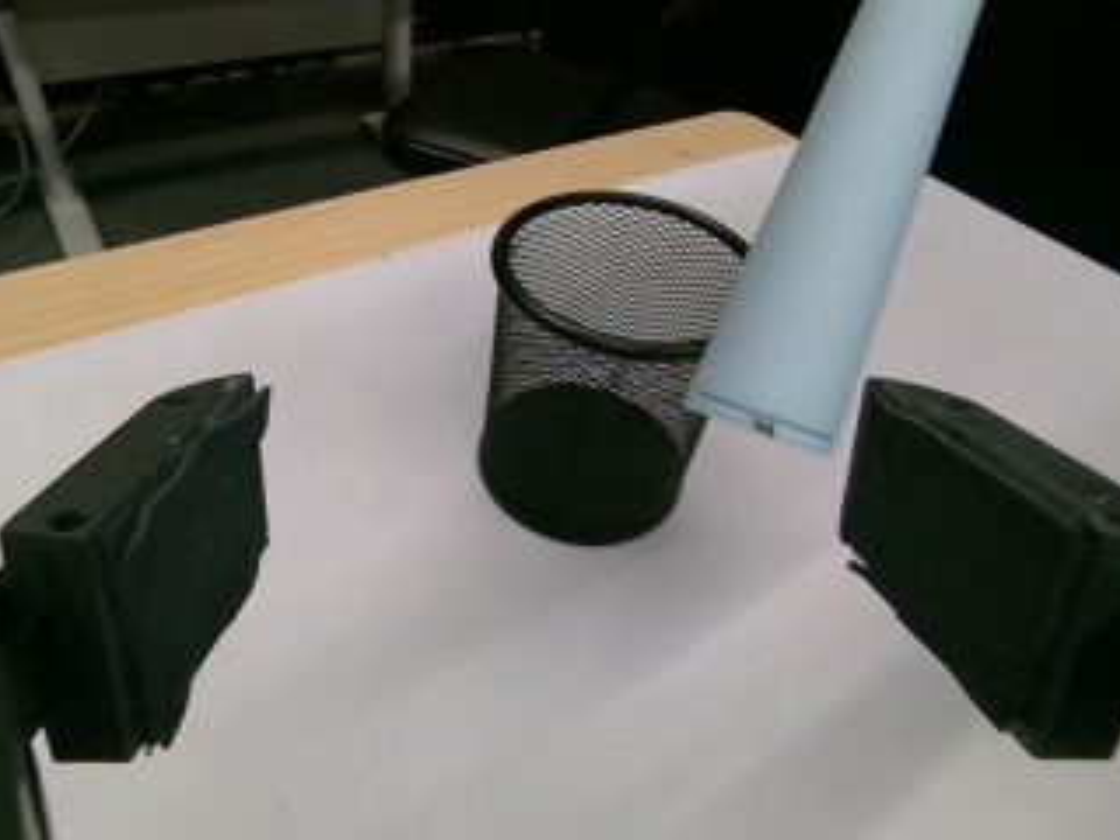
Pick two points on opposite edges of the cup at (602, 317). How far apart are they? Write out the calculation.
True size ≈ 12.7 cm
Edge pixels: (553, 535), (631, 194)
Apparent size = √((631 - 553)² + (535 - 194)²) = 350 px
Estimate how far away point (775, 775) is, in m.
0.229
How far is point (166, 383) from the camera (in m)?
0.323
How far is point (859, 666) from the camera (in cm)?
25.8
